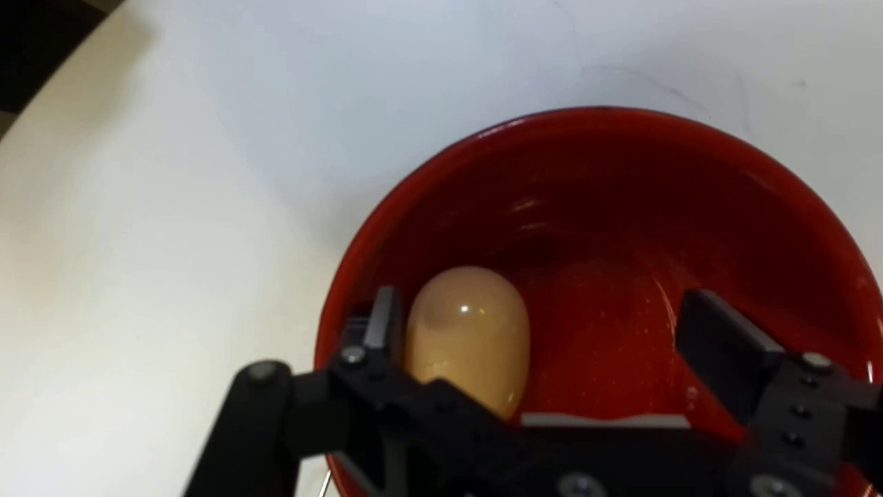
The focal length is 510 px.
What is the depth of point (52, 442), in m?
0.24
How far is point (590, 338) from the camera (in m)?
0.21
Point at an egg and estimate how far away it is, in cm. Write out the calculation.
Location: (472, 324)
Edges: (412, 306), (529, 358)
Size in the image = √((529 - 412)² + (358 - 306)²) = 128 px
Real size ≈ 5.0 cm
Distance = focal length × real size / size in the image = 510 × 5.0 / 128 = 19.9 cm
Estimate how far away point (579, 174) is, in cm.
17.9
